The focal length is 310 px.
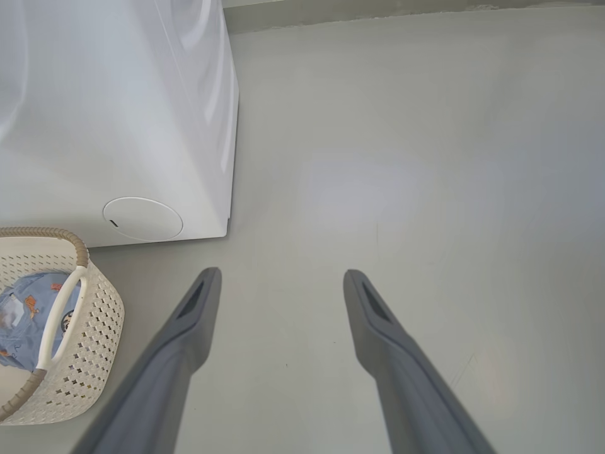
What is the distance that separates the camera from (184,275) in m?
0.453

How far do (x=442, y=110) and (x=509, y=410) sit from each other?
0.515 metres

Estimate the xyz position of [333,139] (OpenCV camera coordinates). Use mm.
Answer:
(59, -169, 599)

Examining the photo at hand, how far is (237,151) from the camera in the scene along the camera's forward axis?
23.31 inches

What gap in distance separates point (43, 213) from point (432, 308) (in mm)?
537

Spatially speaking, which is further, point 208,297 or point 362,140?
point 362,140

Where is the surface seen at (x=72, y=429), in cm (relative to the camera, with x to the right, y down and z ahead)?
(-28.2, 25.0, 34.2)

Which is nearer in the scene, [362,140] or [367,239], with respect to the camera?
[367,239]

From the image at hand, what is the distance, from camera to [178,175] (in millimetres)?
351

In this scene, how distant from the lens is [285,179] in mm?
548

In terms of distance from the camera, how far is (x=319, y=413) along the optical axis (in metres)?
0.354

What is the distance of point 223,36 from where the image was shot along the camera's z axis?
533 mm

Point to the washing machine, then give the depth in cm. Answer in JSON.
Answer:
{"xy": [89, 127], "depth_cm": 28.1}

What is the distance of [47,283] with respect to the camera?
370 mm

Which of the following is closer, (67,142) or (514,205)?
(67,142)

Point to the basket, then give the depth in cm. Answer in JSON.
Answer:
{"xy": [102, 315], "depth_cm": 34.5}

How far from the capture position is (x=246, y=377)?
0.376m

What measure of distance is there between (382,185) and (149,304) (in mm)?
414

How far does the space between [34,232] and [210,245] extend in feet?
0.754
